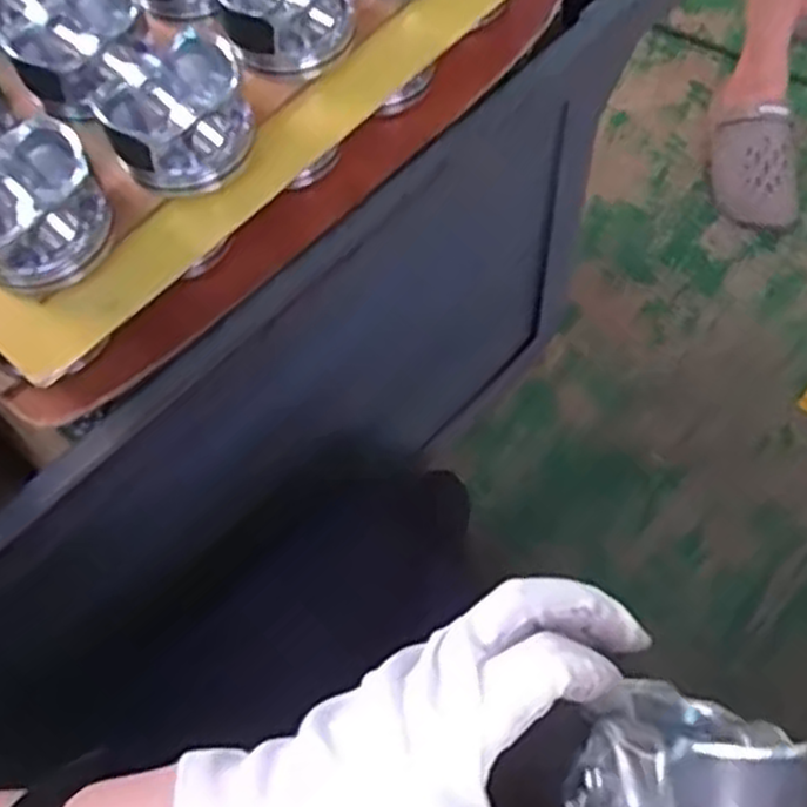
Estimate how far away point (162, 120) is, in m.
0.479
